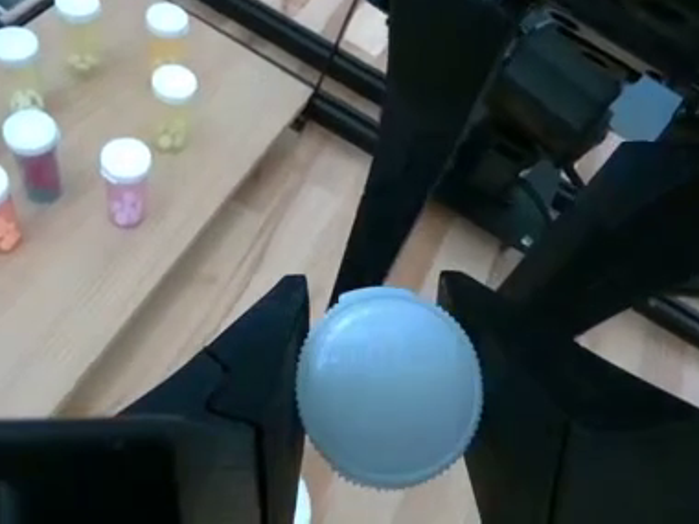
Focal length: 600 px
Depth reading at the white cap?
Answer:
Approximately 8.1 cm.
